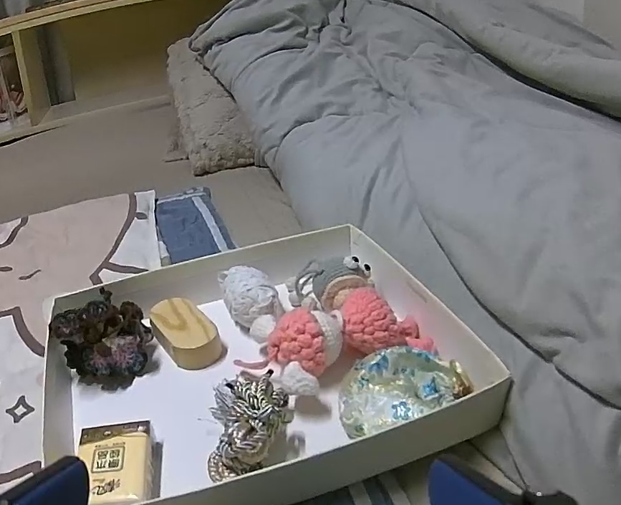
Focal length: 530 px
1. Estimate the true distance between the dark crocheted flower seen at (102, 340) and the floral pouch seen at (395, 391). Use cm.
24.0
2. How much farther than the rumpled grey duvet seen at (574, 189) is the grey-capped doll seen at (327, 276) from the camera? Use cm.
8.7
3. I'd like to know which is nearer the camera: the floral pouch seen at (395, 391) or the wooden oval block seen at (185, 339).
floral pouch
